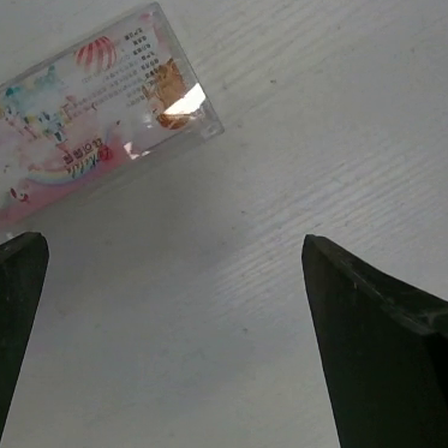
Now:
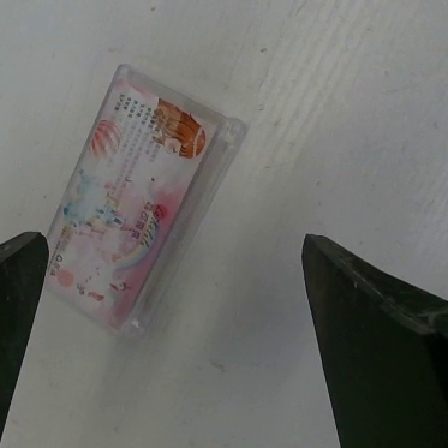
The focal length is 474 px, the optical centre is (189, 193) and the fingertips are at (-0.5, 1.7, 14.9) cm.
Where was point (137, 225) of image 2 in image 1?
[75, 152]
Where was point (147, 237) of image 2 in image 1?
[78, 168]
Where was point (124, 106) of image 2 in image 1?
[135, 40]
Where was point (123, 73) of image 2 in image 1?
[152, 11]
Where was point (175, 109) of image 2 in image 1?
[179, 77]
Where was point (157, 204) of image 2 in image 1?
[107, 147]
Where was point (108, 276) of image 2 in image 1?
[14, 180]
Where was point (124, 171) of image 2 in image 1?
[95, 96]
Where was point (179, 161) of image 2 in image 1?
[152, 123]
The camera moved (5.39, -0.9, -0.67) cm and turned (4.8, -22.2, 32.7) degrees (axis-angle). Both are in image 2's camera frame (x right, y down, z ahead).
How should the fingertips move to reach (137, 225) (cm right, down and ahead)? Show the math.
In image 1: (75, 152)
Lens distortion: small
With the camera's turn undone = (75, 152) rotated by (-4.8, 22.2, -32.7) degrees = (259, 206)
Shift in x = 259 - 137 = 122 px
Pixels from centre = 259 - 189 = 70 px
Depth = (focal length * move right - pixels from centre * move ahead) / shift = (474 * 5.39 - 70 * (-0.67)) / 122 = (2554.86 - (-46.9)) / 122 = 2601.76 / 122 = 21.3 cm
Right of the camera = (x - centre x) * depth / focal length = (137 - 189) * 21.3 / 474 = -2.3 cm
Down from the camera = (y - centre y) * depth / focal length = (225 - 193) * 21.3 / 474 = 1.4 cm
From the fingertips = (right, down, depth) - fingertips = (-2.3, 1.4, 21.3) - (-0.5, 1.7, 14.9) = (-1.8, -0.3, 6.4) cm
Between the fingers? no
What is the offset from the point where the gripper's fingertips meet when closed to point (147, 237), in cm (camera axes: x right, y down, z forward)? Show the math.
In image 1: (78, 168)
Lens distortion: small
With the camera's turn undone = (78, 168) rotated by (-4.8, 22.2, -32.7) degrees = (270, 218)
Shift in x = 270 - 147 = 123 px
Pixels from centre = 270 - 189 = 81 px
Depth = (focal length * move right - pixels from centre * move ahead) / shift = (474 * 5.39 - 81 * (-0.67)) / 123 = (2554.86 - (-54.27)) / 123 = 2609.13 / 123 = 21.2 cm
Right of the camera = (x - centre x) * depth / focal length = (147 - 189) * 21.2 / 474 = -1.9 cm
Down from the camera = (y - centre y) * depth / focal length = (237 - 193) * 21.2 / 474 = 2.0 cm
From the fingertips = (right, down, depth) - fingertips = (-1.9, 2.0, 21.2) - (-0.5, 1.7, 14.9) = (-1.4, 0.3, 6.3) cm
Between the fingers? no
